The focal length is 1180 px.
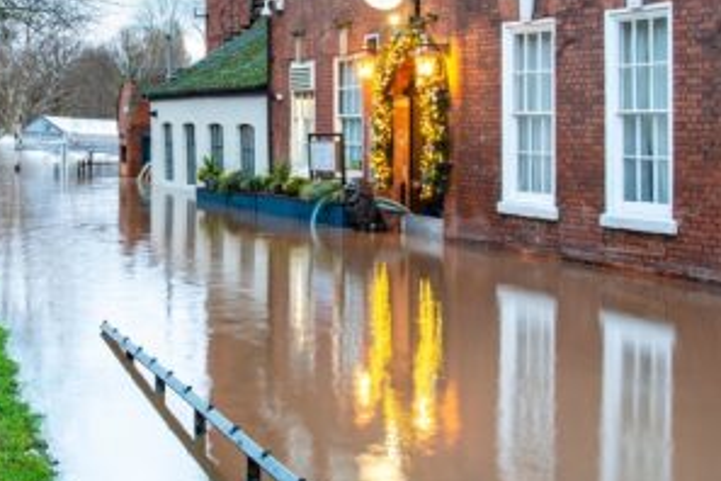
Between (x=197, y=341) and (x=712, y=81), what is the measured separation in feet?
19.9

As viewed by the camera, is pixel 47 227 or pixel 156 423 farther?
pixel 47 227

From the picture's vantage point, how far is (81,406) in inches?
304

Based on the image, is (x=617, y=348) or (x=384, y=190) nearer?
(x=617, y=348)

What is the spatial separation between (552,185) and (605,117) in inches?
63.2

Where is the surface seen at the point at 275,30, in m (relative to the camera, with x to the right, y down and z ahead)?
(-1.70, -4.23, 23.52)

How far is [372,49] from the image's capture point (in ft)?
63.4

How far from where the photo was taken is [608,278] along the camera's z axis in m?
13.4

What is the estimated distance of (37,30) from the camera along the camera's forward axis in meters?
20.8

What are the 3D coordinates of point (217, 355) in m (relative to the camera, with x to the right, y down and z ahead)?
(-1.13, 0.90, 9.35)

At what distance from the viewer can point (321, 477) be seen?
6320 millimetres

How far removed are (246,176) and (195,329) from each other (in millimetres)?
13525

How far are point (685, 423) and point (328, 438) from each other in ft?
7.01

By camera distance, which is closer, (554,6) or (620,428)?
(620,428)

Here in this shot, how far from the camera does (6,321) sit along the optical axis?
35.7ft

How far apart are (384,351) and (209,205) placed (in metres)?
15.2

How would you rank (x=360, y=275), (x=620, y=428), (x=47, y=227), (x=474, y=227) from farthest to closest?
(x=47, y=227) > (x=474, y=227) > (x=360, y=275) > (x=620, y=428)

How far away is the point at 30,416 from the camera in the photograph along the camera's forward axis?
7.33 meters

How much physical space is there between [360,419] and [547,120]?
867cm

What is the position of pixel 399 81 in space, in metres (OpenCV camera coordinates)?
(0.58, -2.40, 17.86)

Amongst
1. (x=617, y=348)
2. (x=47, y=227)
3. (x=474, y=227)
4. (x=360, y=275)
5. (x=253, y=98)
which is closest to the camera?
(x=617, y=348)

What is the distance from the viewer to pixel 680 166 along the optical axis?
1293cm

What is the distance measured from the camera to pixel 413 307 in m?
11.7
